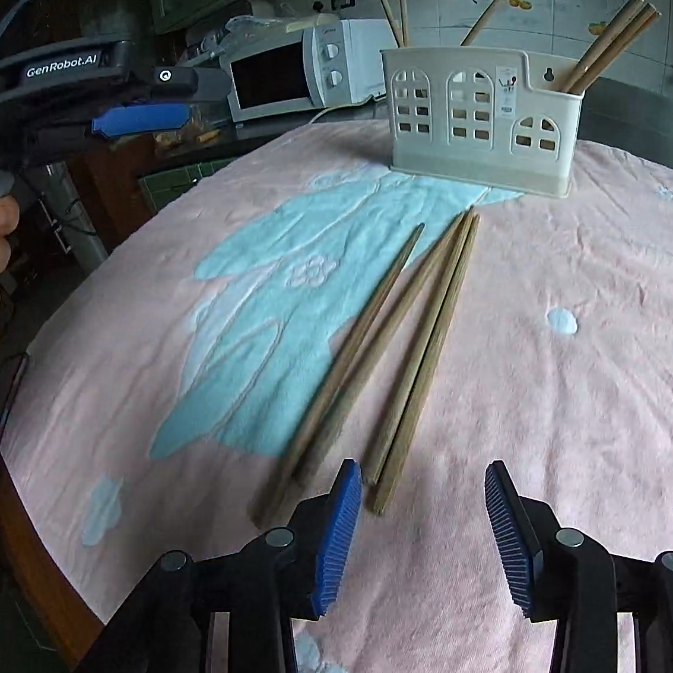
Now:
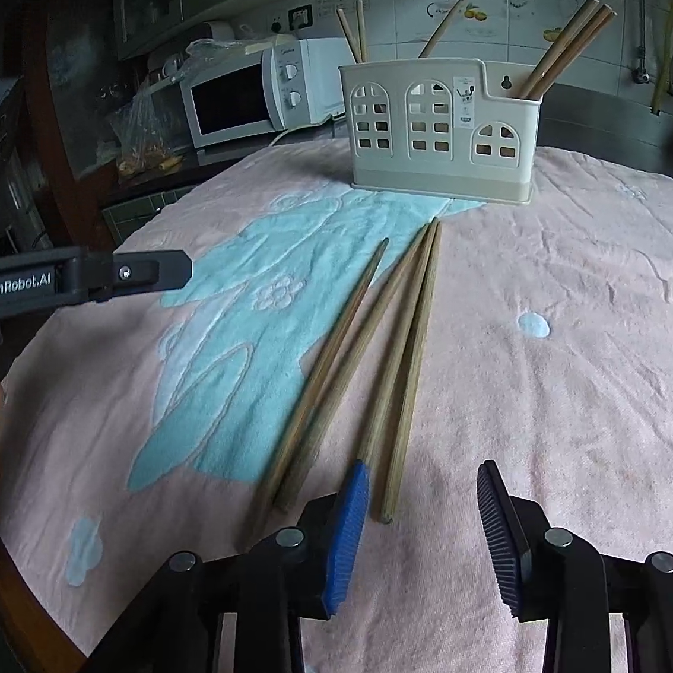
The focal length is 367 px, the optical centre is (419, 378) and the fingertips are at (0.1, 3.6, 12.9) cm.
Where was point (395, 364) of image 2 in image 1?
[421, 351]
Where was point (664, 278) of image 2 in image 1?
out of view
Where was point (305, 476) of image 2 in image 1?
[325, 453]
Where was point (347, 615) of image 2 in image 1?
[352, 594]
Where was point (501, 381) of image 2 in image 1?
[524, 375]
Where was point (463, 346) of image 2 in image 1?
[491, 338]
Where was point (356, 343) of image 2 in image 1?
[385, 327]
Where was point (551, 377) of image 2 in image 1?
[575, 375]
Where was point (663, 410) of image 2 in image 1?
out of view
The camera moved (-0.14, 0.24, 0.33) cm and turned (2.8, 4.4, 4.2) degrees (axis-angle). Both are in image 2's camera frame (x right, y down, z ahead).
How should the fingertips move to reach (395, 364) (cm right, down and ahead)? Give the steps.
Match in image 1: (421, 351)
Lens distortion: small
With the camera's turn undone = (421, 351) rotated by (-2.8, -4.4, -4.2) degrees = (391, 370)
Shift in y = 370 - 364 = 6 px, too small to triangulate
Depth by eye ≈ 18.9 cm
Right of the camera = (x - centre x) · depth / focal length = (395 - 419) · 18.9 / 367 = -1.2 cm
Down from the camera = (y - centre y) · depth / focal length = (364 - 378) · 18.9 / 367 = -0.7 cm
From the fingertips = (right, down, depth) - fingertips = (-1.2, -0.7, 18.9) - (0.1, 3.6, 12.9) = (-1.3, -4.3, 6.0) cm
Between the fingers? no
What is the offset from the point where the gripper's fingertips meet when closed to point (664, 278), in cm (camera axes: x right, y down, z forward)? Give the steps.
Match in image 1: out of view, so can't triangulate
Depth by eye ≈ 23.9 cm
Right of the camera ≈ 19.8 cm
Down from the camera ≈ -8.1 cm
From the fingertips = (right, down, depth) - fingertips = (19.8, -8.1, 23.9) - (0.1, 3.6, 12.9) = (19.7, -11.7, 11.0) cm
Between the fingers? no
